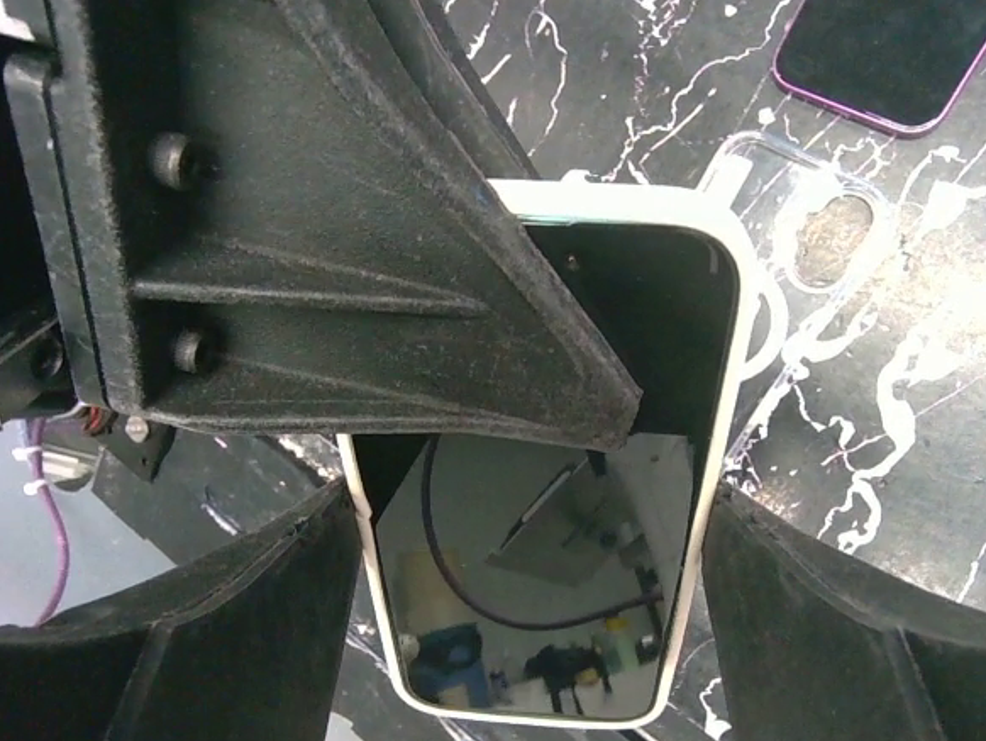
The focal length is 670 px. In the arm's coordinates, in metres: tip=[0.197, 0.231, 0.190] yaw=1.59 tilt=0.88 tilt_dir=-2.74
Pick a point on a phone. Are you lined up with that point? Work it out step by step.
Phone: at (539, 621)
Spot straight below the gripper: (533, 495)
Offset right in the picture ≈ -0.001 m
Offset up in the picture ≈ -0.031 m
Picture right, in the arm's axes = (cos(yaw), sin(yaw)) = (cos(1.59), sin(1.59)) = (-0.019, 1.000)
Picture up, in the arm's axes = (-sin(yaw), cos(yaw)) = (-1.000, -0.019)
Move = offset right × picture right + offset up × picture up = -0.001 × (-0.019, 1.000) + (-0.031) × (-1.000, -0.019) = (0.031, 0.000) m
New position = tip + move = (0.197, 0.231) + (0.031, 0.000) = (0.228, 0.231) m
Distance to move = √(0.031² + 0.000²) = 0.031 m
Lined up (within 0.02 m)? 0.031 ≥ 0.02, so no
